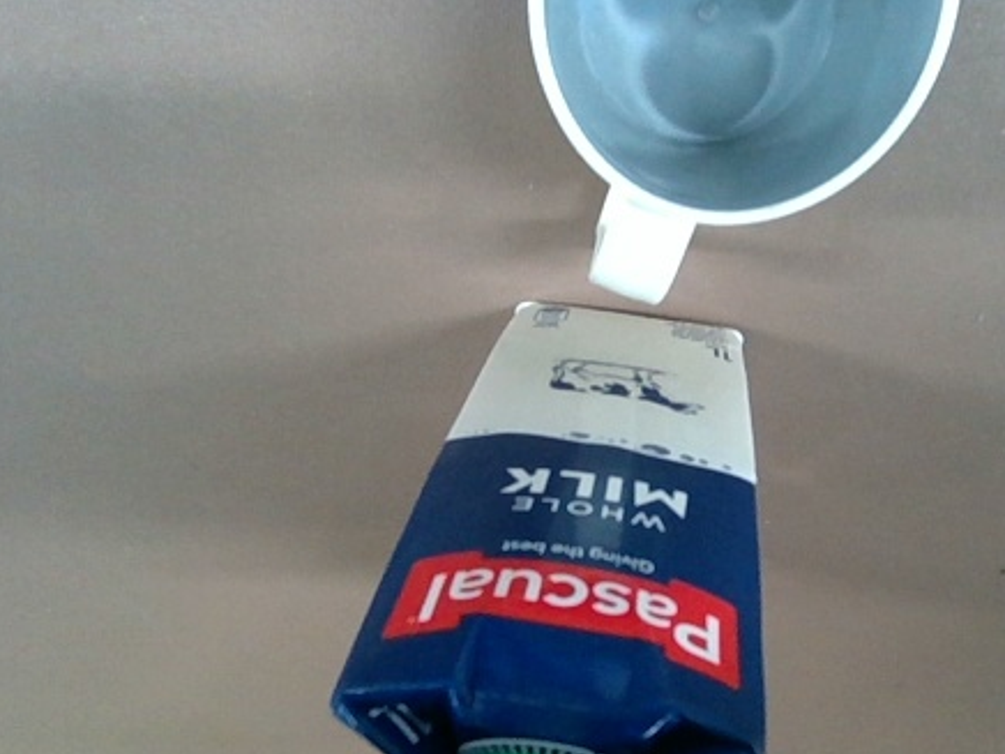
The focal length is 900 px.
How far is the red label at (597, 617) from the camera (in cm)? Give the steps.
True size ≈ 5.3 cm
Edges: (404, 590), (737, 638)
Size in the image = sqrt((737 - 404)^2 + (638 - 590)^2) = 336 px
Depth = focal length * true size / size in the image = 900 * 5.3 / 336 = 14.2 cm
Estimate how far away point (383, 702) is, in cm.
12.5
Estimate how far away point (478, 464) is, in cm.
17.5
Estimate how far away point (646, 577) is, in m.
0.145
